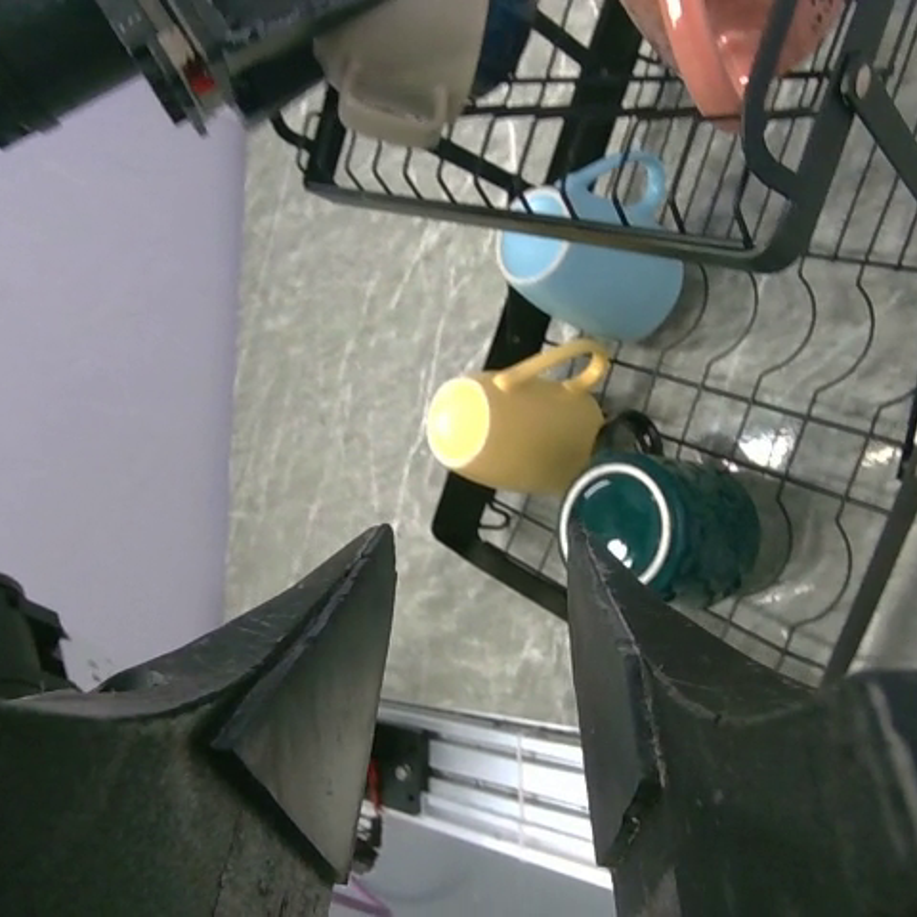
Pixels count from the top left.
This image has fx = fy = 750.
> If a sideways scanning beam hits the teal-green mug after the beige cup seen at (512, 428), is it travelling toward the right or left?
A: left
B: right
B
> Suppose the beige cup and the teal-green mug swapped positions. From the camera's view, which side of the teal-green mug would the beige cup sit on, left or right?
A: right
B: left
A
